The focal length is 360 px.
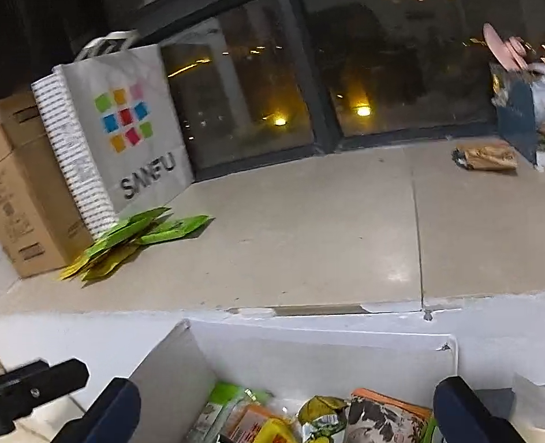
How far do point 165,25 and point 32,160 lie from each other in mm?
436

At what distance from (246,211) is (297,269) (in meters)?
0.238

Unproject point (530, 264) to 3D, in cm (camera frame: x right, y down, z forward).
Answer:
(23.7, 2.9, 26.2)

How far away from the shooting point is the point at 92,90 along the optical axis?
62.8 cm

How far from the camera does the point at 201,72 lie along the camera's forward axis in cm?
81.2

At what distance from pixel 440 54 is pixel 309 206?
17.74 inches

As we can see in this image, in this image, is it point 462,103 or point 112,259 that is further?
point 462,103

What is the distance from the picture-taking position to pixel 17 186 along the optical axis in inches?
22.72

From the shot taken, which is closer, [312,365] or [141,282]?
[312,365]

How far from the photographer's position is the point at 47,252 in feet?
2.098

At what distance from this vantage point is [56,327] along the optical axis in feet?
1.627

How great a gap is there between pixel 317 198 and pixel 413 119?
13.42 inches

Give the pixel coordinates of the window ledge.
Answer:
(347, 238)

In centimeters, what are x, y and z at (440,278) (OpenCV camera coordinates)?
(15.0, 4.7, 28.9)

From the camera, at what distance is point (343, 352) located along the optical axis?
28.7cm

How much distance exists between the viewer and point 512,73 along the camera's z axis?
1.471 ft

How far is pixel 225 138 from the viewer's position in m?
0.880

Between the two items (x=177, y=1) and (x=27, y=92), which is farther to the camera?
(x=177, y=1)
